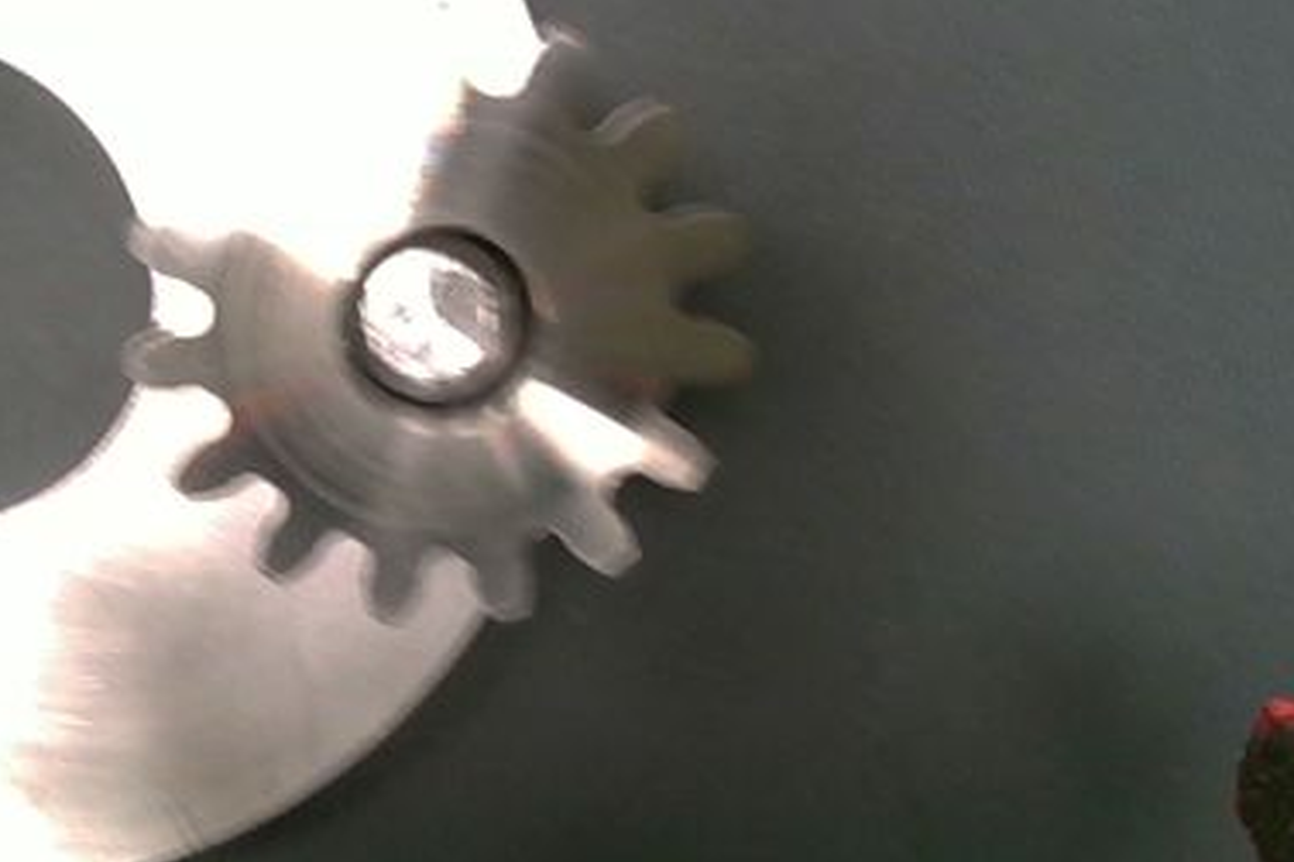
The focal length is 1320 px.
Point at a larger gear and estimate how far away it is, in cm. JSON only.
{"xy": [451, 389], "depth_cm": 11.1}
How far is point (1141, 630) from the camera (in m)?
0.156
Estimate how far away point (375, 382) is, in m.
0.110
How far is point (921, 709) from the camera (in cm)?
15.6
